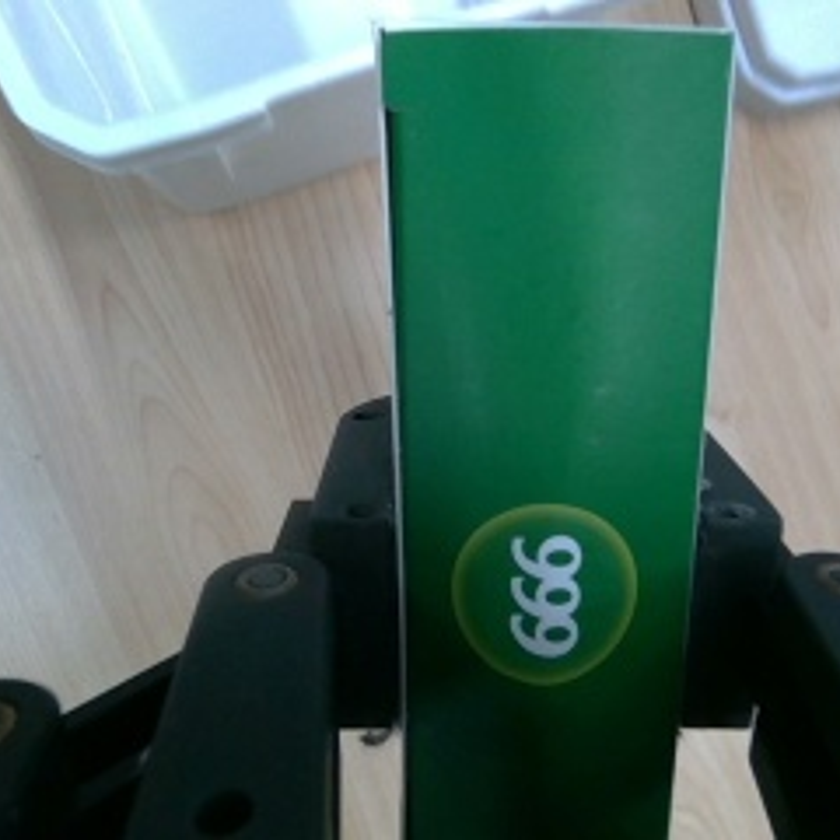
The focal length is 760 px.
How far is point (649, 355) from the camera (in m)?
0.069
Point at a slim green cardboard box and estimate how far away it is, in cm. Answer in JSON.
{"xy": [558, 127], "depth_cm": 6.4}
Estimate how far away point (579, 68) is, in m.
0.062
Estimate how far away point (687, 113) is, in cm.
6.4
